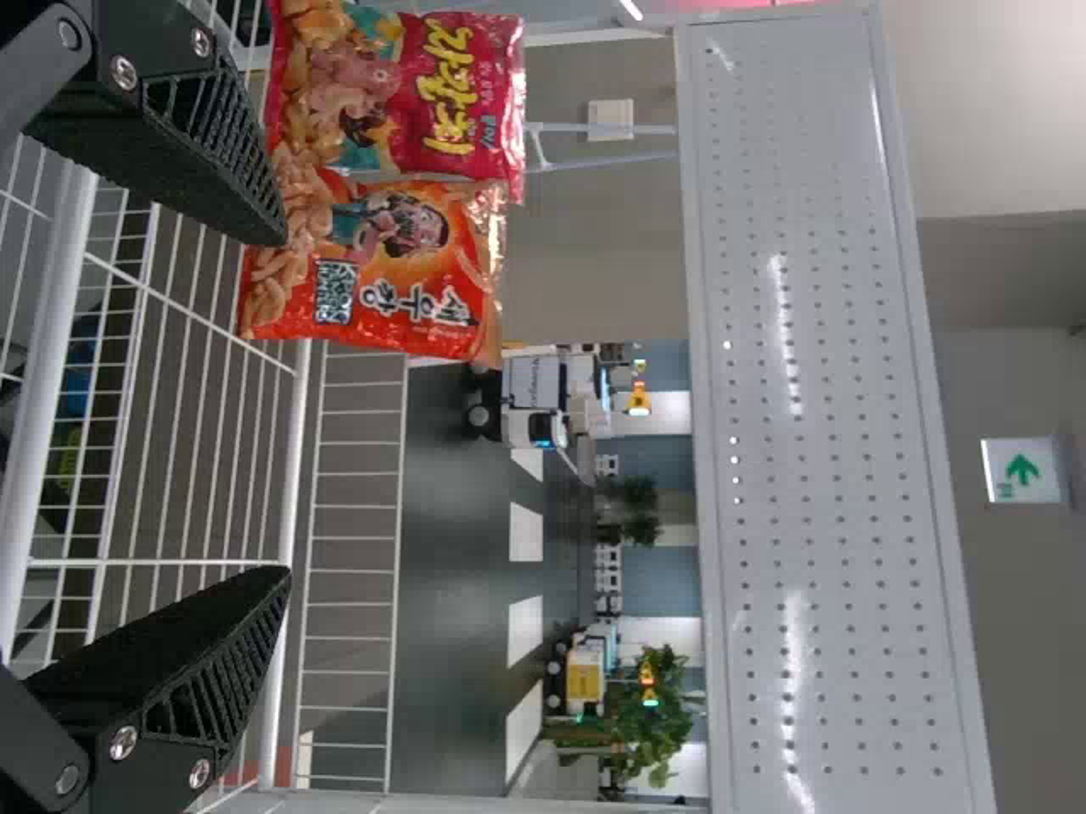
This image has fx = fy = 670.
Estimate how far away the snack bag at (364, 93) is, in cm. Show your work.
Actual size ≈ 21.9 cm
Opposite edges: (271, 85), (523, 109)
Apparent size = √((523 - 271)² + (109 - 85)²) = 253 px
Depth = focal length · actual size / apparent size = 670 · 21.9 / 253 = 58.0 cm
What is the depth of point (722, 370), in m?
0.550
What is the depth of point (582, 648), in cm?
812.6
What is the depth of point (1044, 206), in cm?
155.1
